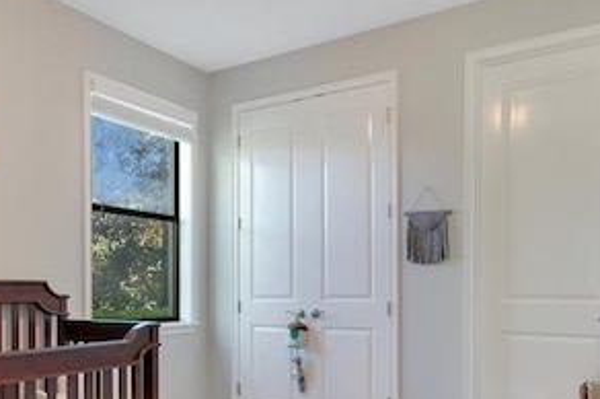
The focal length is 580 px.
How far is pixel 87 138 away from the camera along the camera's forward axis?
138 inches

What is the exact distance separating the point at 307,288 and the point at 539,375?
154 centimetres

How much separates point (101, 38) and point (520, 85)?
2446 millimetres

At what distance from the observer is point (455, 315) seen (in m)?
3.29

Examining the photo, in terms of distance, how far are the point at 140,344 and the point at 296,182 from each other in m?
1.68

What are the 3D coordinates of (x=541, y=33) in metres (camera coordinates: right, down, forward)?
(1.28, -0.85, 3.25)

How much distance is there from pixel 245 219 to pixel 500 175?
1769 millimetres

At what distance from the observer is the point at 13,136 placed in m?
3.13

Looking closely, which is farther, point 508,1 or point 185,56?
point 185,56

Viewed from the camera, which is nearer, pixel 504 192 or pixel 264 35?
pixel 504 192

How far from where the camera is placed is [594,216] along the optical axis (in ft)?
9.83

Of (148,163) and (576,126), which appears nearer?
(576,126)

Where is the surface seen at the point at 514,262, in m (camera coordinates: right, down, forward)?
(1.18, 0.36, 3.18)

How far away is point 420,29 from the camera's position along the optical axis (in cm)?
365

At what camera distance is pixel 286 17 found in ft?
11.9

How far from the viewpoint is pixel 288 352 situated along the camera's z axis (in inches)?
153

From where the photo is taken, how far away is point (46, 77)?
3.33 metres

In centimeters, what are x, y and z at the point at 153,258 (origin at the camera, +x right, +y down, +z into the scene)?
(-102, 43, 406)

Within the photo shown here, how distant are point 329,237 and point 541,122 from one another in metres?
1.42

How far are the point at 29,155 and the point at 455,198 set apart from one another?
7.73 feet

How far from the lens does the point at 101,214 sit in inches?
145
